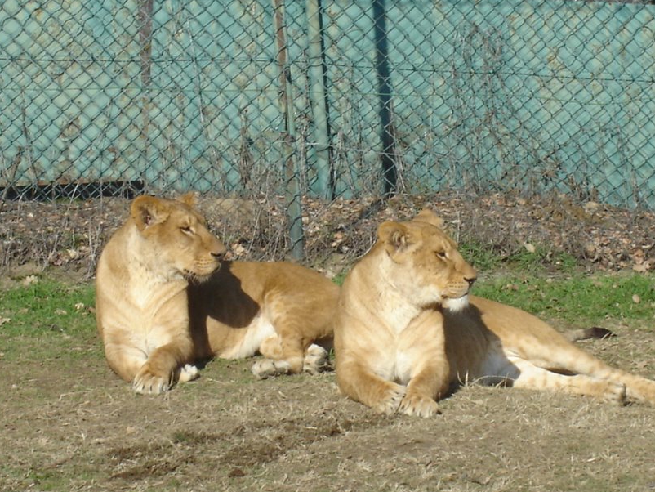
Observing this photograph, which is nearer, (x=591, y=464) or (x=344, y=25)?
(x=591, y=464)

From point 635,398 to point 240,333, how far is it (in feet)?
8.97

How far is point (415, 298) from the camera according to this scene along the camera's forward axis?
1016 centimetres

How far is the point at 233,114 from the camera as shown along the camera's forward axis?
55.4 feet

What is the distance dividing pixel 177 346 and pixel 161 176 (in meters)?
5.14

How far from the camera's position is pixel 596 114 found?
17.6 m

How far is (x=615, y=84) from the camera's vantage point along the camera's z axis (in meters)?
17.7

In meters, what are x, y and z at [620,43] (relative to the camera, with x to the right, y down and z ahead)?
(2.16, -1.49, 17.83)

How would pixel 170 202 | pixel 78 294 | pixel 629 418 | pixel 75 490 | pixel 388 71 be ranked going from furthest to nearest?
pixel 388 71 → pixel 78 294 → pixel 170 202 → pixel 629 418 → pixel 75 490

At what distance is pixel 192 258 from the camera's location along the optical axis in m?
11.3

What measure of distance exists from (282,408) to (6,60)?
23.9 ft

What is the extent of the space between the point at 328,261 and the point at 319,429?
6.44 metres

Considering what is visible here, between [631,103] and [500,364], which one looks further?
[631,103]

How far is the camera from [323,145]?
52.5ft

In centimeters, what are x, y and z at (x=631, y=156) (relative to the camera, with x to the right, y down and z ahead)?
(219, -64, 1740)

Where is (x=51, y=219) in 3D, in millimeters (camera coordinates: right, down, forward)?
(-1834, -177, 16018)

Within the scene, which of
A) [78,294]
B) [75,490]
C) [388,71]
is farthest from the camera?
[388,71]

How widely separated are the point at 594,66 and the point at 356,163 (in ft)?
7.82

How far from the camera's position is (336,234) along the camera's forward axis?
52.2ft

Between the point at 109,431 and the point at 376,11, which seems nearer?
the point at 109,431

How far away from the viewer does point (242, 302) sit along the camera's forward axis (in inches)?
486

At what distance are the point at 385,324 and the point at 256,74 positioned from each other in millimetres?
6688

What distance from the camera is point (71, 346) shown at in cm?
1250
